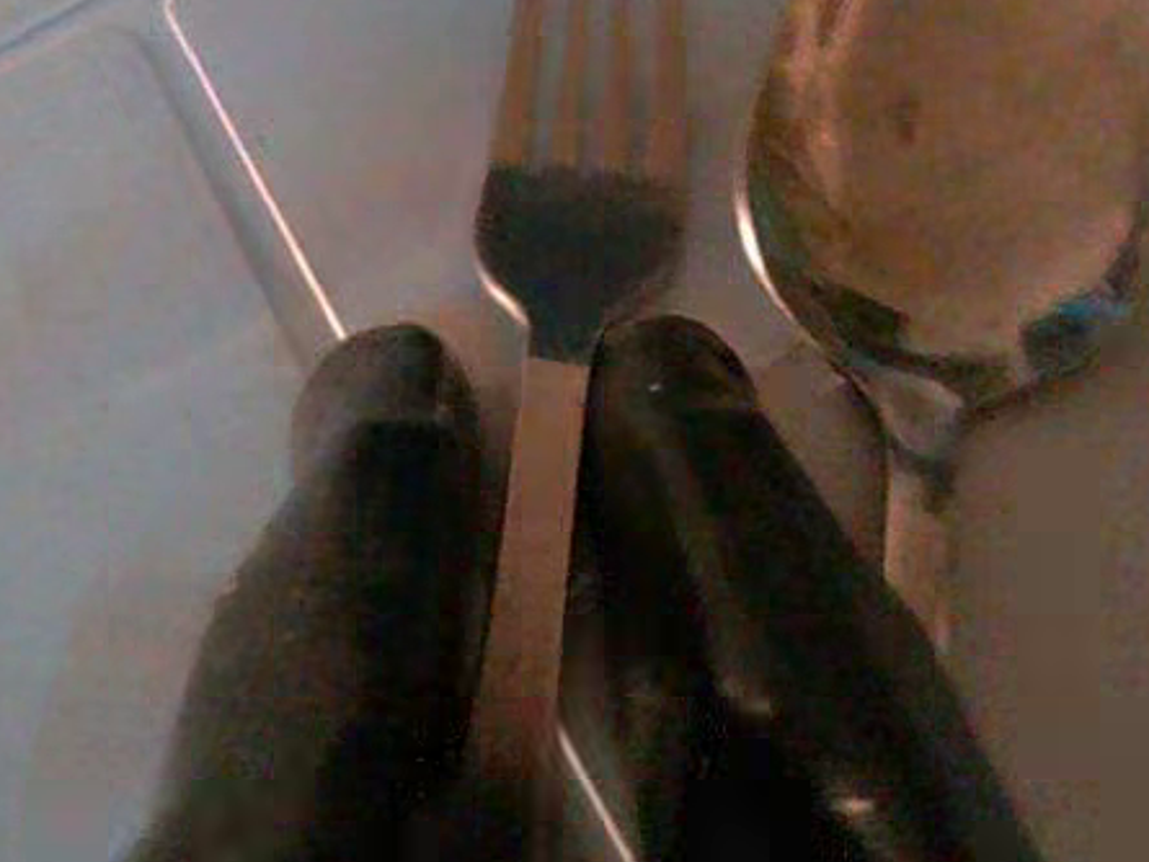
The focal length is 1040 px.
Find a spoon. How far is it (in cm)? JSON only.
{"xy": [972, 132], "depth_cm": 9.9}
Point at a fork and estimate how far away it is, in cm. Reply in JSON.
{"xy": [574, 122], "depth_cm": 12.1}
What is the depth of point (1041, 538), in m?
0.089
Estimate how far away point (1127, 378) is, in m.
0.097
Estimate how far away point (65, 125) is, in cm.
13.0
